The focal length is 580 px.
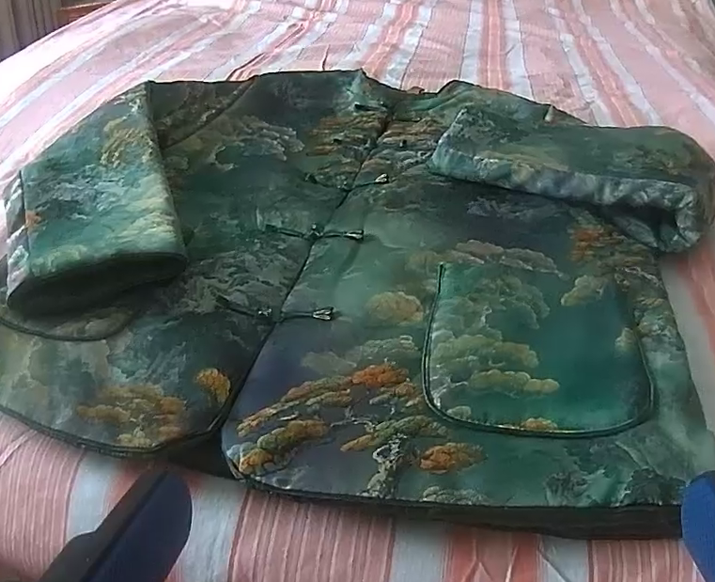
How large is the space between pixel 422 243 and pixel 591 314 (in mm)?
143

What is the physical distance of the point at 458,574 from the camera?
27.8cm

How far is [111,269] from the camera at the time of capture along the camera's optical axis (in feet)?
1.334

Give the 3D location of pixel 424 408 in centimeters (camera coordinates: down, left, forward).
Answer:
(6.7, -3.8, 32.9)

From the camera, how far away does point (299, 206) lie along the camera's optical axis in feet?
1.684

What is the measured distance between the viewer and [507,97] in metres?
0.720

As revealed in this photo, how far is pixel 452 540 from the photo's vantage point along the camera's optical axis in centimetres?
28.9

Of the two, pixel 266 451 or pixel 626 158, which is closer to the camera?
pixel 266 451

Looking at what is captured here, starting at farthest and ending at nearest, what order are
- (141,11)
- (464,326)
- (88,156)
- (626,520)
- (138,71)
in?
1. (141,11)
2. (138,71)
3. (88,156)
4. (464,326)
5. (626,520)

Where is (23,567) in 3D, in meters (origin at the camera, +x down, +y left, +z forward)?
(0.174, 0.224, 0.303)

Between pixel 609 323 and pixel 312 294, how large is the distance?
0.681 feet

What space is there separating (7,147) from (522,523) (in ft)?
2.567

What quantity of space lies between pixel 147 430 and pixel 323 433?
4.09 inches

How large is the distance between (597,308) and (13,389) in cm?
40.6

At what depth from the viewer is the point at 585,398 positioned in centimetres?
32.4

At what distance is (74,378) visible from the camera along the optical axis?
1.152 feet

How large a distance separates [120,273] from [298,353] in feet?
0.511

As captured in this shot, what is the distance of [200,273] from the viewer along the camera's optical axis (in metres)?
0.433

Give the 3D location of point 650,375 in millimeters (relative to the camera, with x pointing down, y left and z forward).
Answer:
(54, -186, 336)

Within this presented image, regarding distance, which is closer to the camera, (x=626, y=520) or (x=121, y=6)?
(x=626, y=520)

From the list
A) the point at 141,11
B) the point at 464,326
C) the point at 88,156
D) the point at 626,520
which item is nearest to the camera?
the point at 626,520

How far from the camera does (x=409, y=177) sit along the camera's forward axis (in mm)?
549
